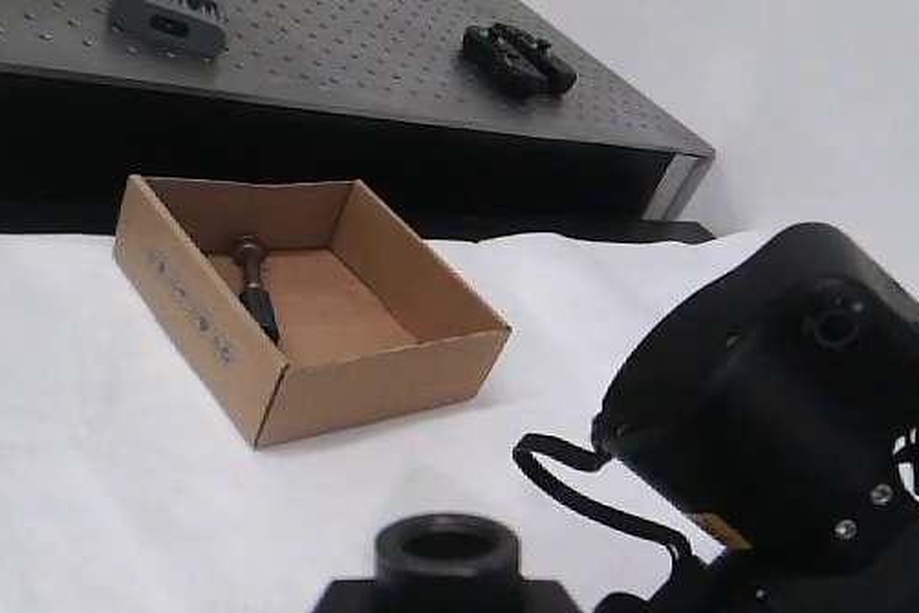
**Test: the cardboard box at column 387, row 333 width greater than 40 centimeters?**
no

